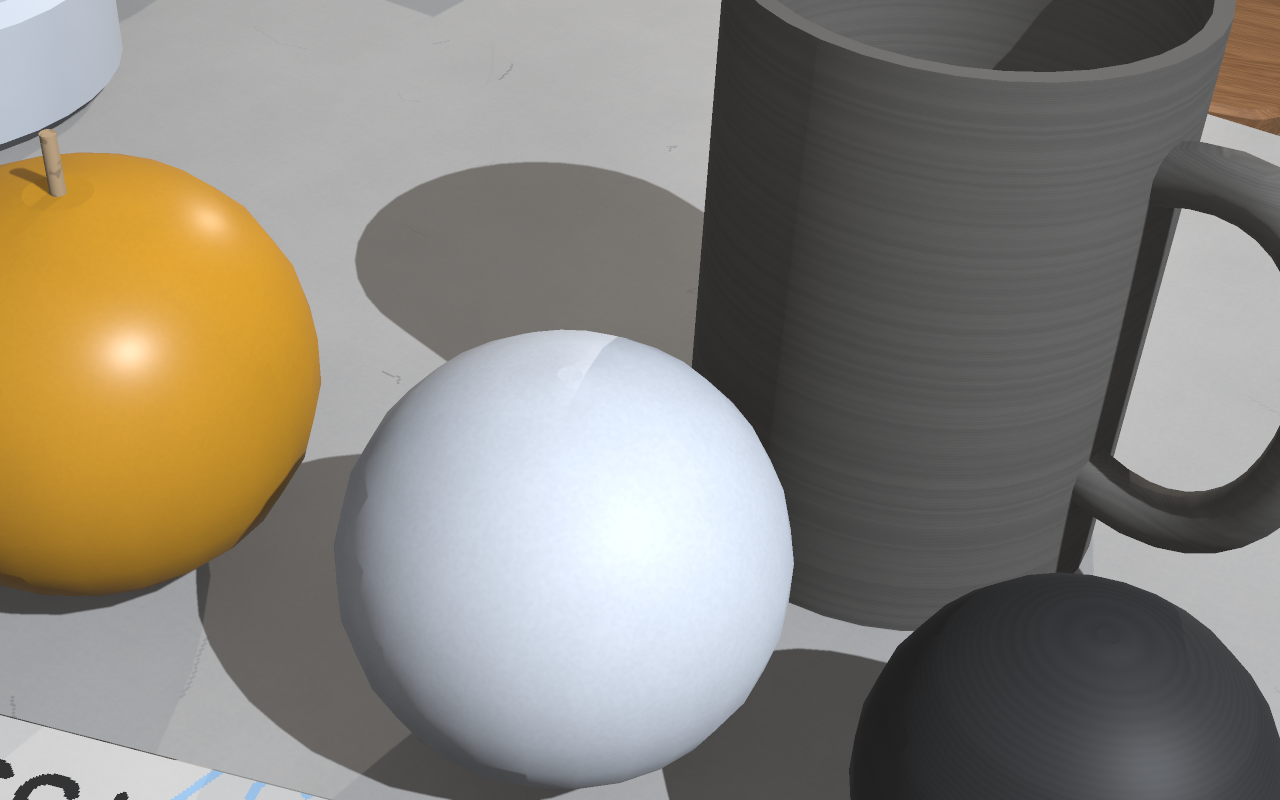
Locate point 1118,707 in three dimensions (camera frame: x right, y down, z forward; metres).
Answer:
(0.057, 0.037, 0.208)

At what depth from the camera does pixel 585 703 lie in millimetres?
227

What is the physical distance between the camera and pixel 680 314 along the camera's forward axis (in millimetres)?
366

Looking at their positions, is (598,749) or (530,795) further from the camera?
(530,795)

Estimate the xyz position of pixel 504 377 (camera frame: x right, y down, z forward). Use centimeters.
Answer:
(-1.8, -0.3, 23.7)

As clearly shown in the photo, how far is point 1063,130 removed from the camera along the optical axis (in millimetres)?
238

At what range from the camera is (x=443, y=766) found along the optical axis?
267 millimetres

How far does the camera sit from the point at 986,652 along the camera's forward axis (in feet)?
0.71

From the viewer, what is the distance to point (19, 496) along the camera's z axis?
25.3 centimetres

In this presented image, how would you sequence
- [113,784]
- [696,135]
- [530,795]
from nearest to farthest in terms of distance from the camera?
[113,784] < [530,795] < [696,135]

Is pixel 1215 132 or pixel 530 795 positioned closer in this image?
pixel 530 795

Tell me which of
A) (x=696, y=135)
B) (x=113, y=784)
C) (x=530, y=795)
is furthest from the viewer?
(x=696, y=135)

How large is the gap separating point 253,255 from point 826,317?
90mm

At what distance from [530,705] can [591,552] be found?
0.87 inches

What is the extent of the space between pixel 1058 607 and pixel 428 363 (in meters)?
0.16

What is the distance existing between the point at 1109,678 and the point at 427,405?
96 millimetres

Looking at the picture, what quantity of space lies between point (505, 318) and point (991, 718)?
0.576 ft

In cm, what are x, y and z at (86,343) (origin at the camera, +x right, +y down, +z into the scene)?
(-7.9, -0.8, 25.0)

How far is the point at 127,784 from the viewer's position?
226 mm

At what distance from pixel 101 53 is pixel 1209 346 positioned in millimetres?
265

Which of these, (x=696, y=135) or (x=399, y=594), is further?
(x=696, y=135)

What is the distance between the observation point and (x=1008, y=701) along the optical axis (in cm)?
21.1

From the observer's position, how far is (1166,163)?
250mm
